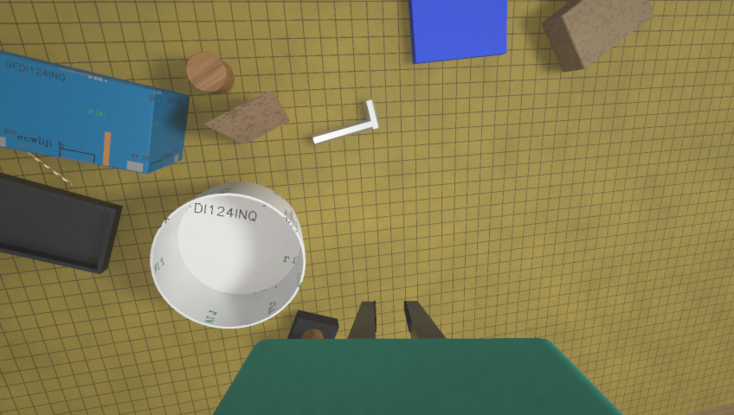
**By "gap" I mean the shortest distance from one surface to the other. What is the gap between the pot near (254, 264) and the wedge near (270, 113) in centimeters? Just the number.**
3.3

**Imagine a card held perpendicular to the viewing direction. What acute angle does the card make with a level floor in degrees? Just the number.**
19

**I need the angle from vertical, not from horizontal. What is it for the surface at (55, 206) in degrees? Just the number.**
90

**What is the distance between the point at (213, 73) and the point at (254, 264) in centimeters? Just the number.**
16.5

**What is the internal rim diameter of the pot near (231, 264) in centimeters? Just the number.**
10.9

